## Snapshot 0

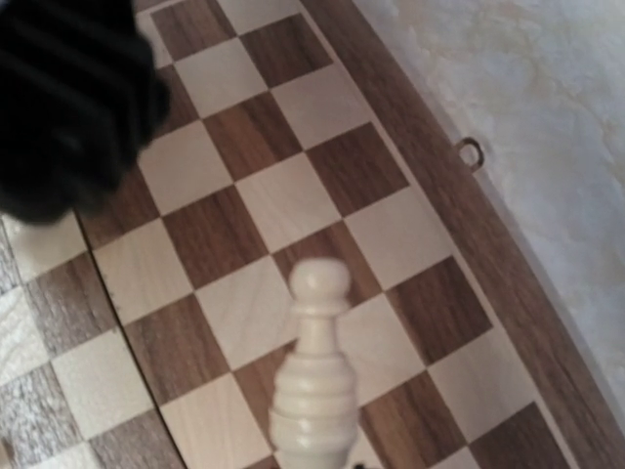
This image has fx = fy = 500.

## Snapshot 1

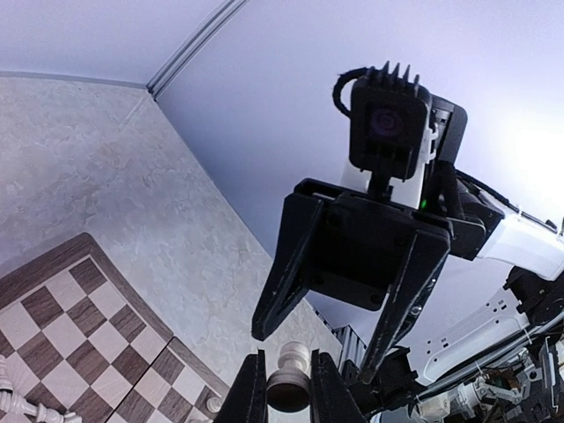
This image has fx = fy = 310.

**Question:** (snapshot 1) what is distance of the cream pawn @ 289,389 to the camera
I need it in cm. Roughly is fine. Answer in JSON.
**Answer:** {"result_cm": 8}

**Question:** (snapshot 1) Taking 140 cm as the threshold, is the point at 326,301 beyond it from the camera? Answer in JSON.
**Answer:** {"result": false}

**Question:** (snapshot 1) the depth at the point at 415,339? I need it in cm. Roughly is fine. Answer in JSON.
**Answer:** {"result_cm": 66}

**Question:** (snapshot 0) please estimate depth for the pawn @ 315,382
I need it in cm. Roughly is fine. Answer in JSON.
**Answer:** {"result_cm": 8}

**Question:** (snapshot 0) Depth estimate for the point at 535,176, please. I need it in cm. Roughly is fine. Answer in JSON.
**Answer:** {"result_cm": 22}

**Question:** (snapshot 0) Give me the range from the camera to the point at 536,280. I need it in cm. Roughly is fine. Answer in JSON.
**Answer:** {"result_cm": 18}

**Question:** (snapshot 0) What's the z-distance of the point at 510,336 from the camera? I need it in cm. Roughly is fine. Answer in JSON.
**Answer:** {"result_cm": 17}

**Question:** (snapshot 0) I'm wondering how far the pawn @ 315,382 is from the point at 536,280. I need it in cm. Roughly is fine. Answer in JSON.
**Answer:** {"result_cm": 13}

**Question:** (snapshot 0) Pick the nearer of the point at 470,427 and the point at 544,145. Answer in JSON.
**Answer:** {"result": "point at 470,427"}

